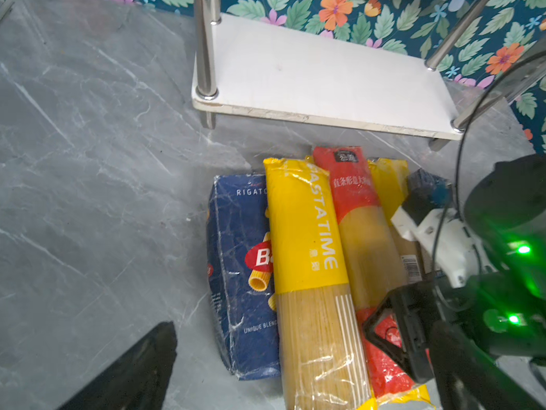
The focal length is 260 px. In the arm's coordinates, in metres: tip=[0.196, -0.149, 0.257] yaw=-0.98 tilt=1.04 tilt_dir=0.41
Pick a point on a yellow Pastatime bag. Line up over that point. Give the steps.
Yellow Pastatime bag: at (324, 376)
Where the gripper would land: (244, 352)
Gap right in the picture ≈ 0.071 m
Gap up in the picture ≈ -0.019 m
Picture right, in the arm's axes = (cos(yaw), sin(yaw)) = (cos(-0.98), sin(-0.98)) = (0.557, -0.830)
Picture up, in the arm's axes = (-sin(yaw), cos(yaw)) = (0.830, 0.557)
Move = gap right × picture right + gap up × picture up = 0.071 × (0.557, -0.830) + (-0.019) × (0.830, 0.557) = (0.024, -0.070) m
Target = tip + move = (0.196, -0.149) + (0.024, -0.070) = (0.220, -0.219) m
Length of the move = √(0.024² + (-0.070)²) = 0.074 m
Lined up before moving (within 0.02 m)? 0.074 ≥ 0.02, so no
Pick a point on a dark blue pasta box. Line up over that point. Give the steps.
Dark blue pasta box: at (238, 244)
Where the gripper would land: (244, 352)
Gap right in the picture ≈ -0.018 m
Gap up in the picture ≈ 0.097 m
Picture right, in the arm's axes = (cos(yaw), sin(yaw)) = (cos(-0.98), sin(-0.98)) = (0.557, -0.830)
Picture up, in the arm's axes = (-sin(yaw), cos(yaw)) = (0.830, 0.557)
Move = gap right × picture right + gap up × picture up = -0.018 × (0.557, -0.830) + 0.097 × (0.830, 0.557) = (0.070, 0.069) m
Target = tip + move = (0.196, -0.149) + (0.070, 0.069) = (0.266, -0.080) m
Length of the move = √(0.070² + 0.069²) = 0.098 m
Lined up before moving (within 0.02 m)? 0.098 ≥ 0.02, so no
